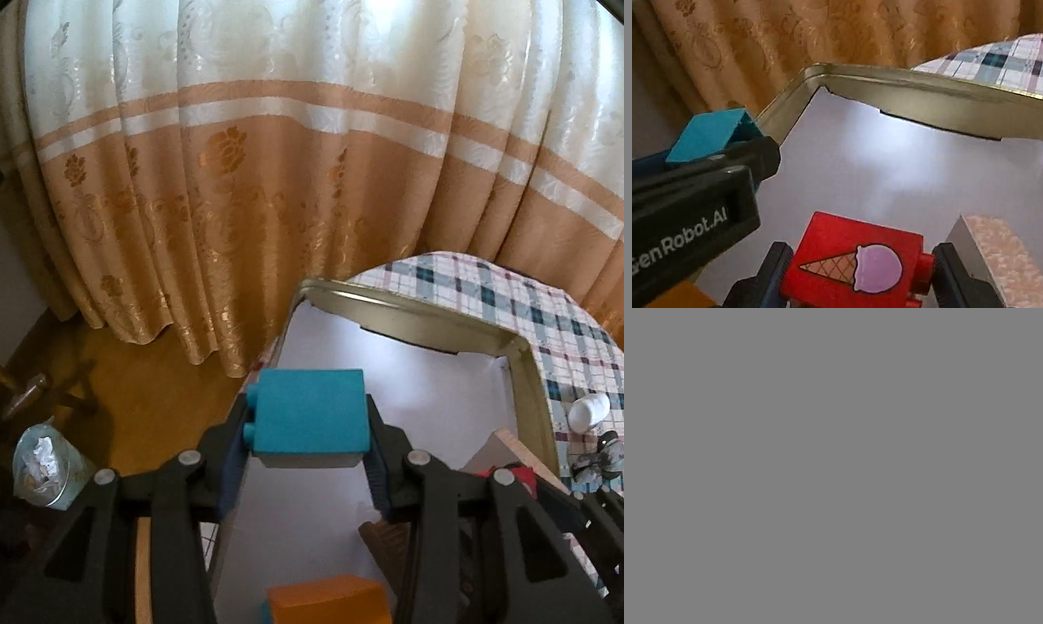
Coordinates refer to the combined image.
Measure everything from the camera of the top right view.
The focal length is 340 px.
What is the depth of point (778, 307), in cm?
9.4
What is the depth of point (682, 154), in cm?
14.1
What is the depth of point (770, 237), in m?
0.20
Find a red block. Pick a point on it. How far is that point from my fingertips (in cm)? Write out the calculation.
Where the fingertips would meet: at (862, 256), depth ≈ 12.9 cm
Red block: at (857, 274), depth ≈ 9.7 cm
Forward = object depth - fingertip depth = 9.7 - 12.9 = -3.2 cm
Right of the fingertips ≈ -0.2 cm
Down from the fingertips ≈ -0.4 cm
Straight-line distance = √(forward² + right² + down²) = √((-3.2)² + (-0.2)² + (-0.4)²) = 3.2 cm
